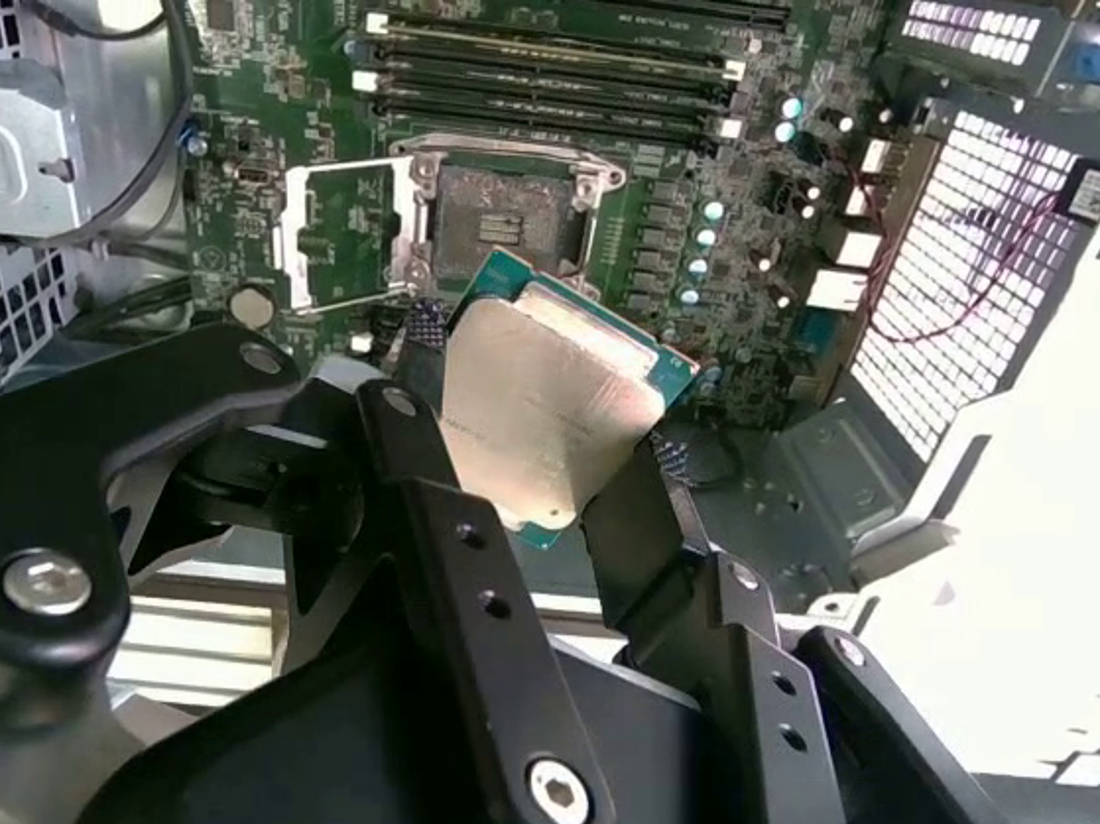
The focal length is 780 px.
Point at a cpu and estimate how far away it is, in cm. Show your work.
Location: (546, 404)
Opposite edges: (445, 347), (625, 459)
Apparent size = √((625 - 445)² + (459 - 347)²) = 212 px
Actual size ≈ 4.0 cm
Distance from the camera = focal length × actual size / apparent size = 780 × 4.0 / 212 = 14.7 cm
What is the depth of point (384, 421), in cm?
10.7
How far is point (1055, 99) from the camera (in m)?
0.221
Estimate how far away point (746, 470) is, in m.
0.376
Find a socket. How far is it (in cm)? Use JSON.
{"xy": [506, 219], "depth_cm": 35.0}
